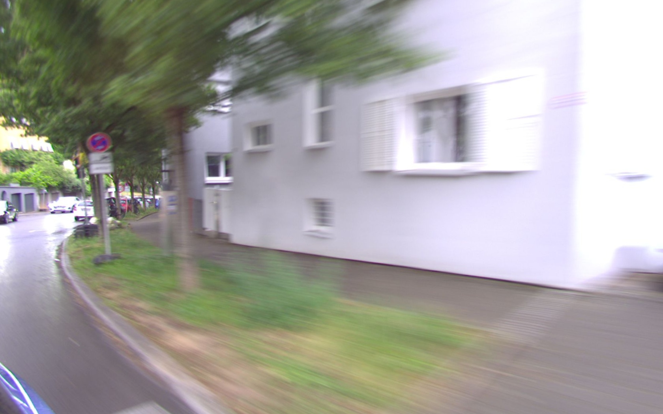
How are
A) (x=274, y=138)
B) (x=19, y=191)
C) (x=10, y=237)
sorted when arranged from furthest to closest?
(x=19, y=191) → (x=10, y=237) → (x=274, y=138)

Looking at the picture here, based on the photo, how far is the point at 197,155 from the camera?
51.9ft

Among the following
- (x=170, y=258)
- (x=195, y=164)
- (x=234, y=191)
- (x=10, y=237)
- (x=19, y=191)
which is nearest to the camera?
(x=170, y=258)

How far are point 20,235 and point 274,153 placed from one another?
16.6 m

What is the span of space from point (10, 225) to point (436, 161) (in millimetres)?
28976

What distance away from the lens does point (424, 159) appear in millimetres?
6620

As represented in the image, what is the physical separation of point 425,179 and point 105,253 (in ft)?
28.9

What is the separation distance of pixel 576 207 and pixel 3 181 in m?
55.9

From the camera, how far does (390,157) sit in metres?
6.75

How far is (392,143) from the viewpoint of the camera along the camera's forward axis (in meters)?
6.69

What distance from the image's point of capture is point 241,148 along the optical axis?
424 inches

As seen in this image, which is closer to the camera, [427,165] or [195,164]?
[427,165]

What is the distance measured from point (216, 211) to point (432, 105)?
336 inches

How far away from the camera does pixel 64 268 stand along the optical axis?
859 centimetres

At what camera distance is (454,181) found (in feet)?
19.5

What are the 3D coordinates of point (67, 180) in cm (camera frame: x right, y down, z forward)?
(-3384, -328, 5081)

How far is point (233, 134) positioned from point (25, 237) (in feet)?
43.9

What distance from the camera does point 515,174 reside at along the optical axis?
5.25 metres

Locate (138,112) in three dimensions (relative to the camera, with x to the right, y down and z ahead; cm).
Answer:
(-503, -240, 1027)

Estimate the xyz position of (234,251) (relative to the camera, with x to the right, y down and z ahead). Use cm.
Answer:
(-258, 115, 1056)

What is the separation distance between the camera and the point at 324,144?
8382 mm

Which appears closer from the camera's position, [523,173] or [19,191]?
[523,173]
